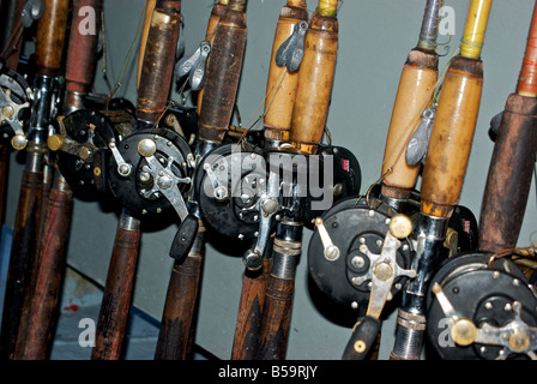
Guess how far the fishing reel seen at x=370, y=237 is from the lens.
[A] 2048 millimetres
[B] 1128 millimetres
-> B
Guess how far the black fishing reel seen at x=270, y=190 is from the lens.
[A] 1192 millimetres
[B] 805 millimetres
-> A
Guess how far the point at x=325, y=275 is from the lens.
[A] 4585 millimetres
[B] 1145 millimetres
[C] 1818 millimetres
[D] 2887 millimetres
-> B
Guess how far the point at x=484, y=153 is from the lens.
[A] 3293 millimetres
[B] 1992 millimetres
[C] 1205 millimetres
[D] 729 millimetres
-> C
